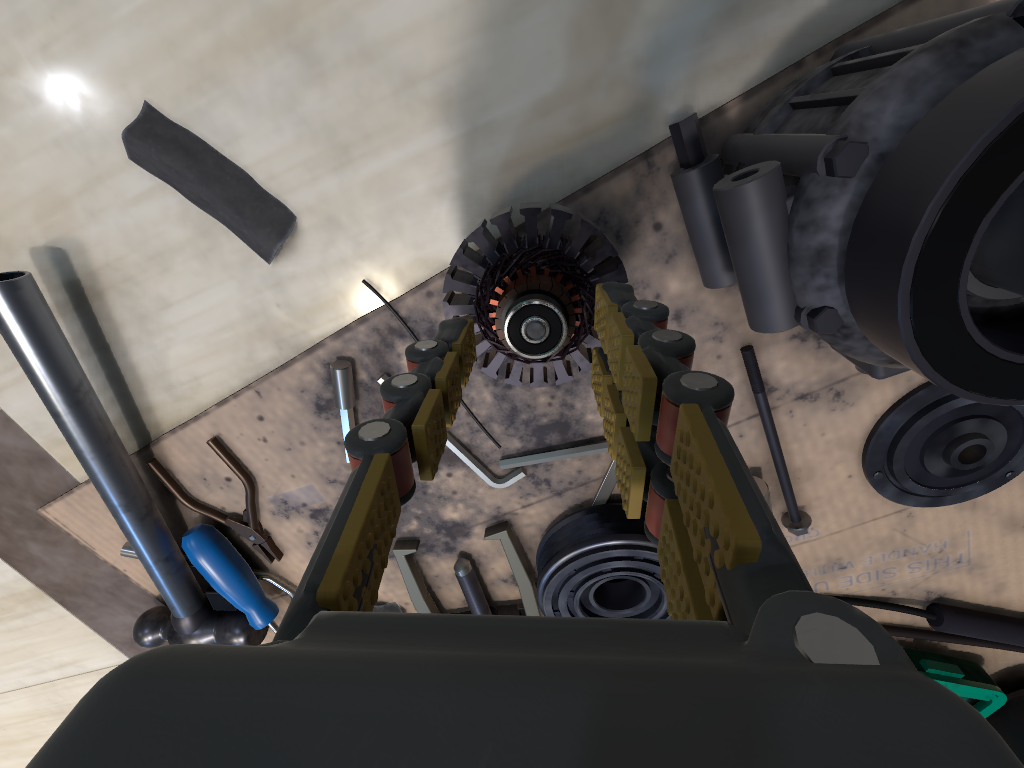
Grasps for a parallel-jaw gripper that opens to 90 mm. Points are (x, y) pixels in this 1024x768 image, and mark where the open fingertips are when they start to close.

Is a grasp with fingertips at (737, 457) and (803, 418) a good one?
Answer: Yes

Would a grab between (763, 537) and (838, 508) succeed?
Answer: No

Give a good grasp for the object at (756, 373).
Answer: [[748, 449], [793, 434]]

